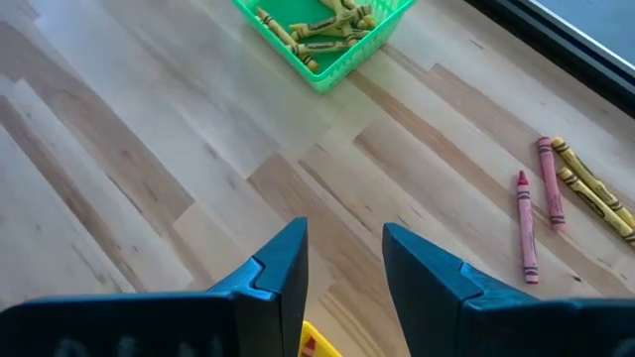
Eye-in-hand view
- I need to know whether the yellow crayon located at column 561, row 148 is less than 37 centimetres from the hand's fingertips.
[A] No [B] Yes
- B
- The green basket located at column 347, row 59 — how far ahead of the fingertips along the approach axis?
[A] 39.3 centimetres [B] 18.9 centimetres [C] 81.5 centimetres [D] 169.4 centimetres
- B
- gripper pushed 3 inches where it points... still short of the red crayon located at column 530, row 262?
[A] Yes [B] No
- A
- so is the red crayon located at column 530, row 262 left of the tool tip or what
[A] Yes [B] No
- B
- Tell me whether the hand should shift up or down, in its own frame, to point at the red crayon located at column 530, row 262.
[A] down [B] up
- A
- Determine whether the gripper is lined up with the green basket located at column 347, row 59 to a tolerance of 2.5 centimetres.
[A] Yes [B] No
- B
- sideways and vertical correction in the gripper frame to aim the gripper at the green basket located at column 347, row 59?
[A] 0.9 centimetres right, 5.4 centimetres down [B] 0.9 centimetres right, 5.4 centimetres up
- B
